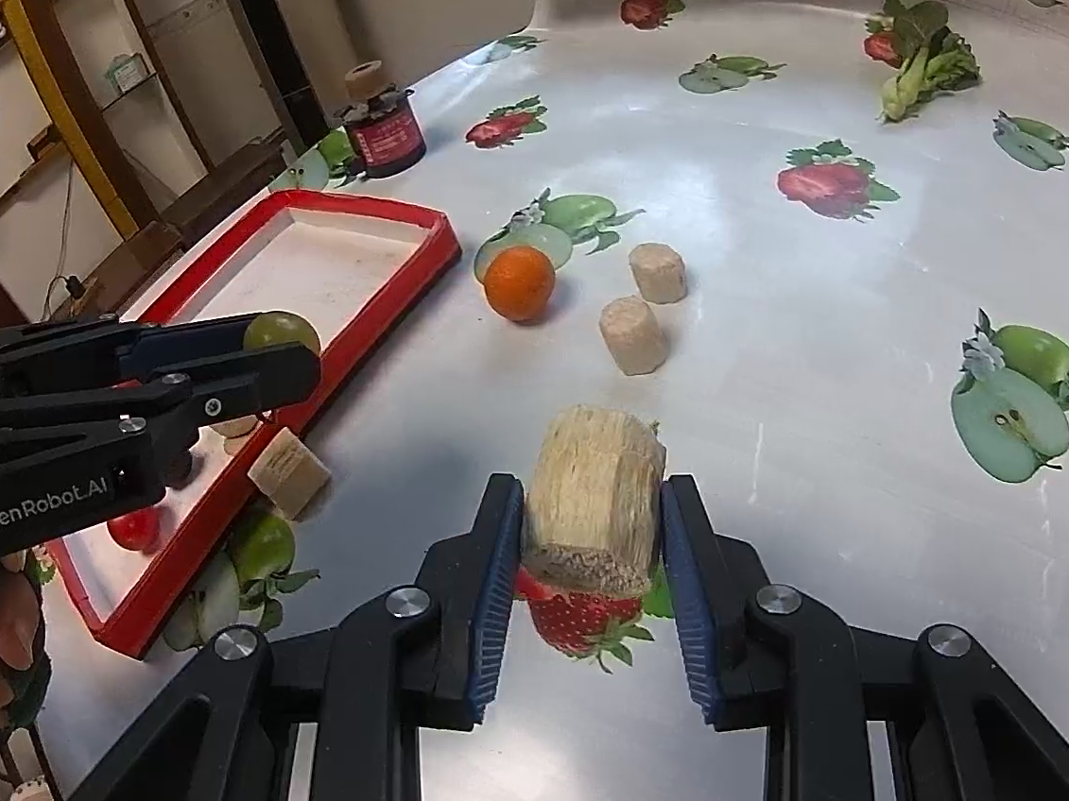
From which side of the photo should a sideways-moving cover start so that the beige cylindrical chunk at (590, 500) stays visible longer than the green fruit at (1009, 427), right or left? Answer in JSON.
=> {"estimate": "right"}
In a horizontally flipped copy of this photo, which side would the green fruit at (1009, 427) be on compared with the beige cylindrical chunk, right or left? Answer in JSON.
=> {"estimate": "left"}
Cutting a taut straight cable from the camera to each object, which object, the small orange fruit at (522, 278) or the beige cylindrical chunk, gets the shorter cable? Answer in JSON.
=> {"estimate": "the beige cylindrical chunk"}
